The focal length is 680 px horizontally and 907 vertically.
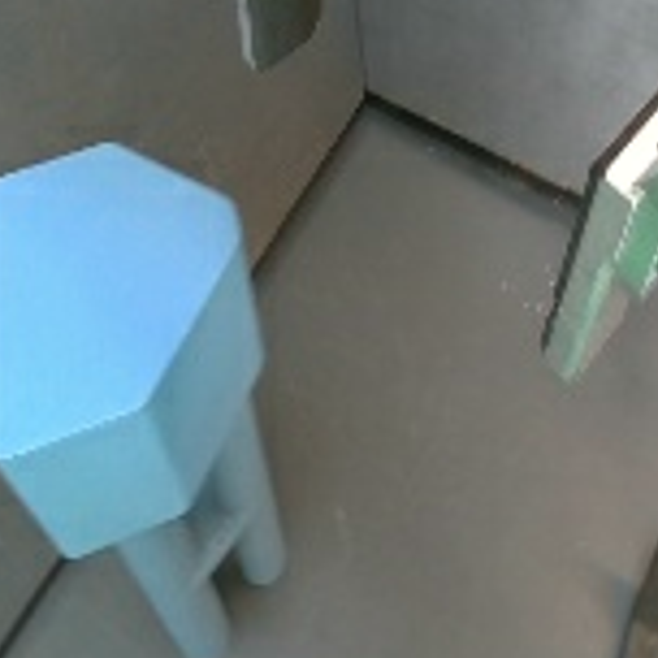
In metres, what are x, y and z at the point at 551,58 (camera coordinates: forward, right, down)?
(0.348, 0.118, -0.107)

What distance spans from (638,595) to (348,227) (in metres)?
0.191

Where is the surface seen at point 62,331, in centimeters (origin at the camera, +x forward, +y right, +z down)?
(15.3, -5.8, 0.0)

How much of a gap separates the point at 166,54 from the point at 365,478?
0.173m

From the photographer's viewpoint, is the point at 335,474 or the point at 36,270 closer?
the point at 36,270

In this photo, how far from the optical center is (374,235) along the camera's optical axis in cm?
35.5

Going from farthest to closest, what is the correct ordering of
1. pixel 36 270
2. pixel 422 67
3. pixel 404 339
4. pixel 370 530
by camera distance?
pixel 422 67 > pixel 404 339 > pixel 370 530 > pixel 36 270

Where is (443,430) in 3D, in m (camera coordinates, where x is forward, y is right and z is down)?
(0.303, 0.052, 0.034)

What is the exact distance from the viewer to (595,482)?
0.287 metres

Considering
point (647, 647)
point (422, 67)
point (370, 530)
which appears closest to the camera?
point (647, 647)

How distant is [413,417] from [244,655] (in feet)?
0.342

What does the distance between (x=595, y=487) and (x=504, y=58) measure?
0.582 ft

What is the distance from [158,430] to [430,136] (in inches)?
10.73

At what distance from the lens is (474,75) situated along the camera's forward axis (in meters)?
0.366

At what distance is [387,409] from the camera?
310 millimetres

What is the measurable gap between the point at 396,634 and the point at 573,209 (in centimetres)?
19.4

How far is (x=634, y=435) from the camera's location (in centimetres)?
29.6

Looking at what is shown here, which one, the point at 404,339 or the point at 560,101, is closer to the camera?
the point at 404,339

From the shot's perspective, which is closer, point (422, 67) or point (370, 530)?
point (370, 530)

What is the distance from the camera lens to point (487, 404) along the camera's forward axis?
307 millimetres

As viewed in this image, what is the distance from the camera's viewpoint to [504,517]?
28.4 cm

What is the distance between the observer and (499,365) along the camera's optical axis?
1.038ft

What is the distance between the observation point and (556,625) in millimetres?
262
